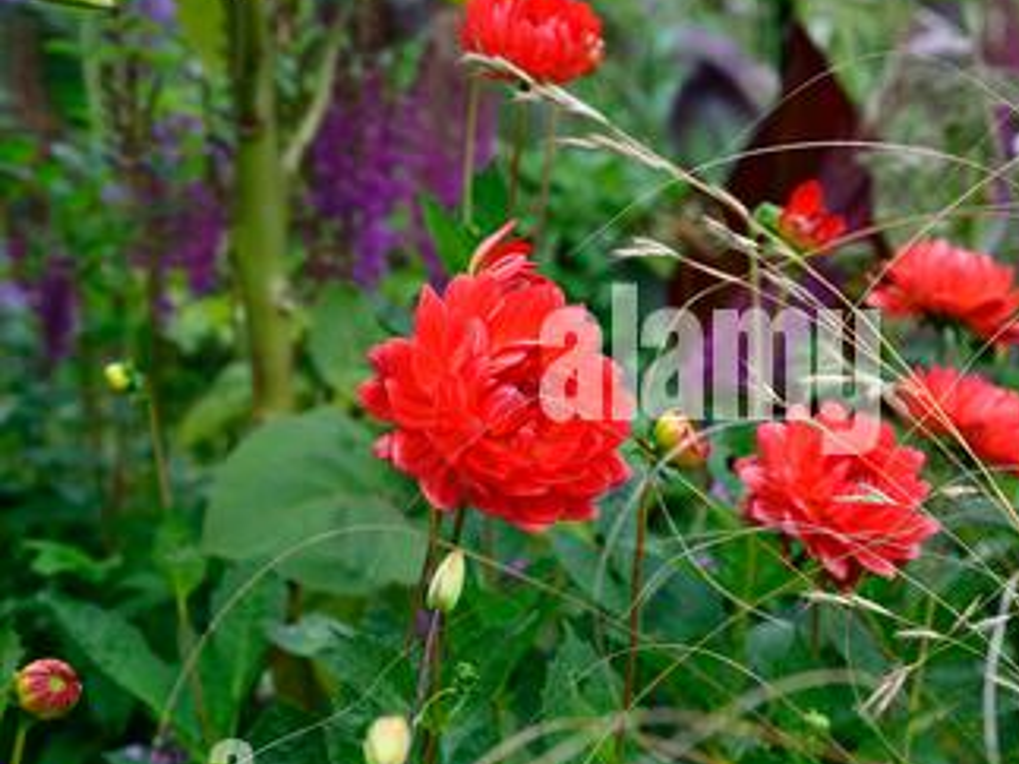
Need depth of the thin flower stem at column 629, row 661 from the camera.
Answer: 1.46 meters
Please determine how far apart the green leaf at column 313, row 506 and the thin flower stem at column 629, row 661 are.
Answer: 0.34 meters
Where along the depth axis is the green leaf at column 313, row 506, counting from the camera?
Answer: 1.74 meters
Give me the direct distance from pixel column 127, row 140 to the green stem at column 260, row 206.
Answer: 0.16 meters
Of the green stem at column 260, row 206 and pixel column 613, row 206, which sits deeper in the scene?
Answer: pixel column 613, row 206
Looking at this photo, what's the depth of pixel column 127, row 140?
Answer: 2.02 meters
